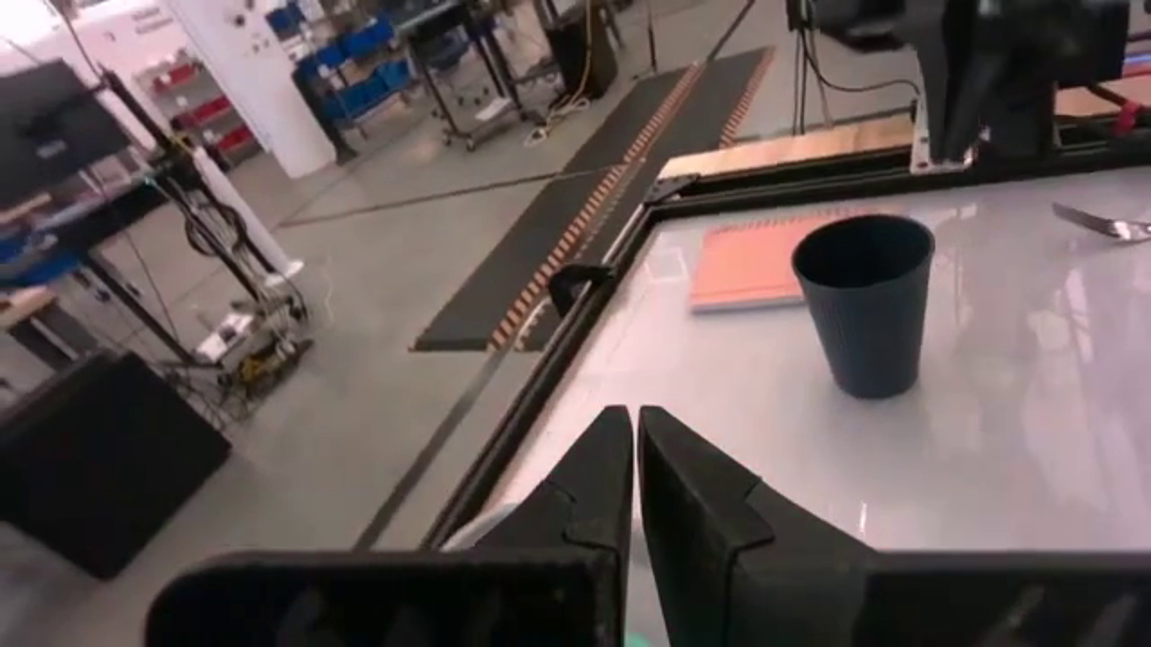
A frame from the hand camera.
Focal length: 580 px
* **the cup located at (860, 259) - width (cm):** 7
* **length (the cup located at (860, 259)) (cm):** 12
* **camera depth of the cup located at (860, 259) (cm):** 40
